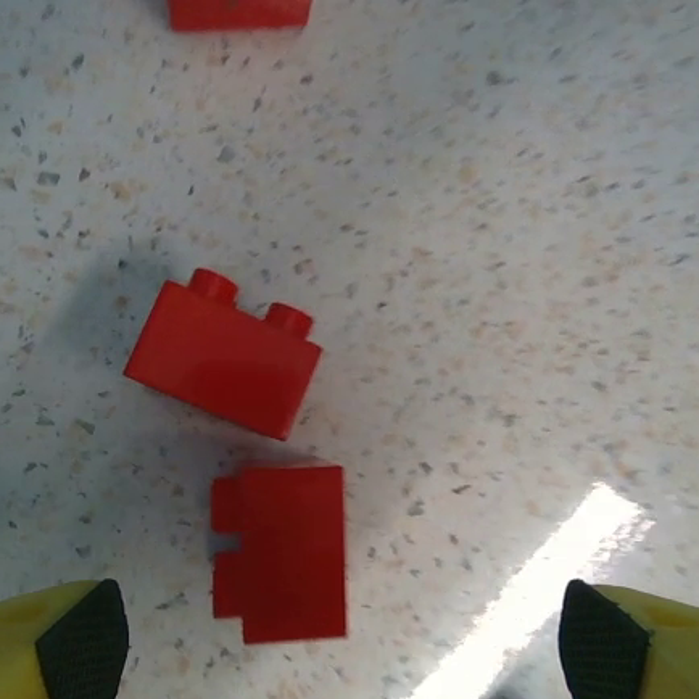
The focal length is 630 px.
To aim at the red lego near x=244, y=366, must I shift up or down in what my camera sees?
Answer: The gripper, to aim squarely at the red lego near x=244, y=366, must move in the image up.
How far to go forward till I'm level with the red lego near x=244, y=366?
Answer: In the gripper's forward direction, the gap from the tips to the red lego near x=244, y=366 measures 1.4in.
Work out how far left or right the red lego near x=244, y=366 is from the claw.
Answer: The off-center distance of the red lego near x=244, y=366 from the gripper centerline is 0.7in to the left.
